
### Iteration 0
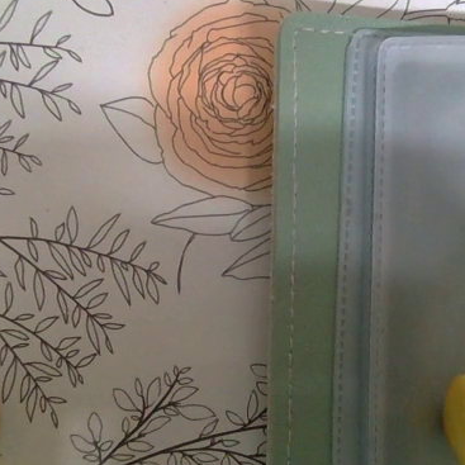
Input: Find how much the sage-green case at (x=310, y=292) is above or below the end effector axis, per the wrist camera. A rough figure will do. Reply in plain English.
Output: About 18 mm up.

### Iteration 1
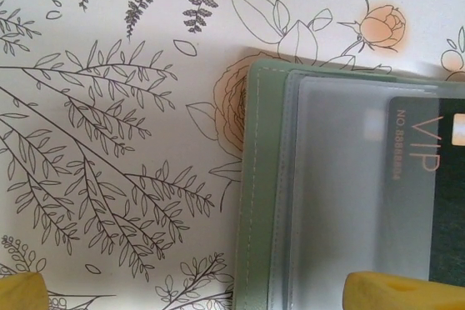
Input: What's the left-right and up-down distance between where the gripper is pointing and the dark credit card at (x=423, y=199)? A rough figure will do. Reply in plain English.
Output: I'd say 77 mm right and 11 mm up.
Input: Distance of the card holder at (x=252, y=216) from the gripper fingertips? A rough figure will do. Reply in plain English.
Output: Approximately 30 mm.

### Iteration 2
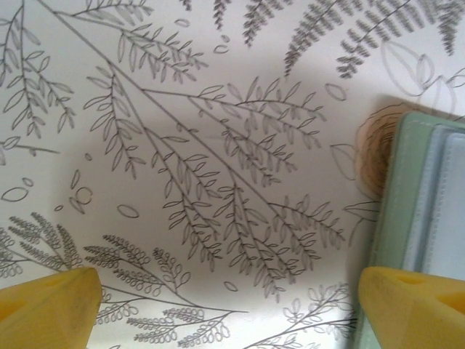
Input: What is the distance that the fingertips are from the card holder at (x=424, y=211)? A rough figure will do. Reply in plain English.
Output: That's about 76 mm.
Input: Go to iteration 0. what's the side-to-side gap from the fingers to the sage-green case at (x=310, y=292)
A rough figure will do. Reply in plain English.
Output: For the sage-green case at (x=310, y=292): 14 mm right.
